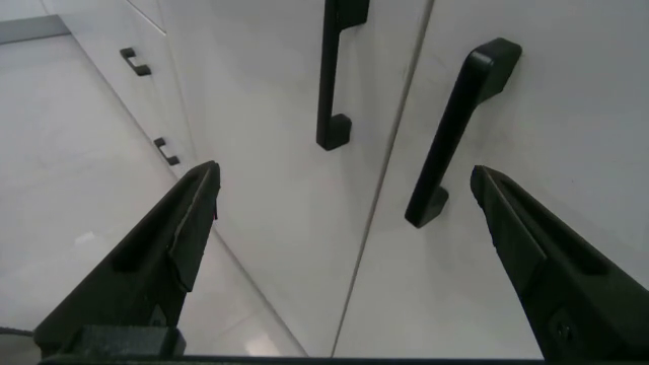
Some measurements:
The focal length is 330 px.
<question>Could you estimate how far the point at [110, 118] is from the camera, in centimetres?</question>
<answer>116.3 centimetres.</answer>
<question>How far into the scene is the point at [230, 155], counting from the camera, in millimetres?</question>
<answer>448 millimetres.</answer>
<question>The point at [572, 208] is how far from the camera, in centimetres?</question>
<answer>13.4 centimetres.</answer>
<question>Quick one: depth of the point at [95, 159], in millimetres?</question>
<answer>1015 millimetres.</answer>
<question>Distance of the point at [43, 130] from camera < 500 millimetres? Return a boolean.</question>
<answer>False</answer>
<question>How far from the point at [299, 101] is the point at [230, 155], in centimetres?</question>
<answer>21.5 centimetres.</answer>
